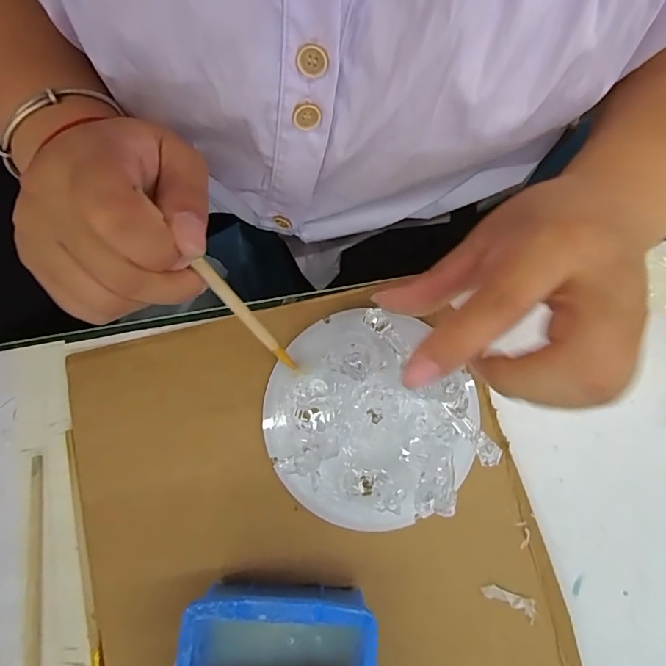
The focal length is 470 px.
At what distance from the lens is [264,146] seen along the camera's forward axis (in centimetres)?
22.4

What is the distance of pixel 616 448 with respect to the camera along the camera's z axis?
304 mm

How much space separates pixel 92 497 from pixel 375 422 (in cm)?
18.1

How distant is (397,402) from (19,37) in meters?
0.29

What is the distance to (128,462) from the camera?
11.81 inches

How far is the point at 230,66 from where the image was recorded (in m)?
0.18

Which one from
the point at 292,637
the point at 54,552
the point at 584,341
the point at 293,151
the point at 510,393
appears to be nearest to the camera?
the point at 584,341

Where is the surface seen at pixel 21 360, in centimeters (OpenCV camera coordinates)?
(-20.5, 1.6, 30.9)

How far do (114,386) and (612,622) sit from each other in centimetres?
33.5

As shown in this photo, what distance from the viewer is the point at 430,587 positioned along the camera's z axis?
29.6cm

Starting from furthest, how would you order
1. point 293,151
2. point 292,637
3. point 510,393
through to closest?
point 292,637
point 293,151
point 510,393

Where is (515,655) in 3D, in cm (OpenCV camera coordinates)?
(10.5, 18.4, 28.8)

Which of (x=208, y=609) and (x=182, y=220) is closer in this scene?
(x=182, y=220)

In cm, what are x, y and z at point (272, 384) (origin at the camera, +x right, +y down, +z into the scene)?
(-3.8, 3.1, 29.8)

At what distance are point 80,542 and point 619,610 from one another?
1.066 feet

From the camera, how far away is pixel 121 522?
294 millimetres

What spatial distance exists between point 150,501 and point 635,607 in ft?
0.97

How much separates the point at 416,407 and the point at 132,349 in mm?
186

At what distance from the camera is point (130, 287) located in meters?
0.18

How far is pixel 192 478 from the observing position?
30.0 centimetres

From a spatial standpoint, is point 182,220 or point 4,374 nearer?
point 182,220

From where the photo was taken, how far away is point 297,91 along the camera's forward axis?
0.20m
